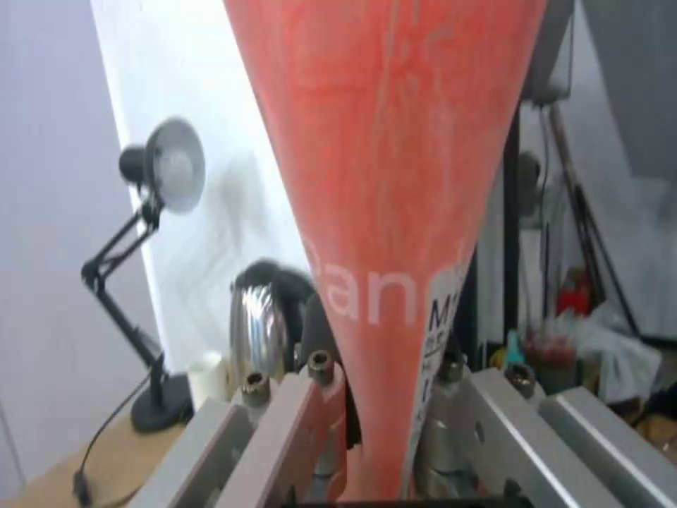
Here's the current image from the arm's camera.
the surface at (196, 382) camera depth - 25.3 inches.
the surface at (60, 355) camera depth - 36.5 inches.
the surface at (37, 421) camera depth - 35.5 inches.
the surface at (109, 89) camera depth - 36.9 inches.
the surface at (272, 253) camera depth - 28.1 inches.
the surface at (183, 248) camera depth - 35.2 inches.
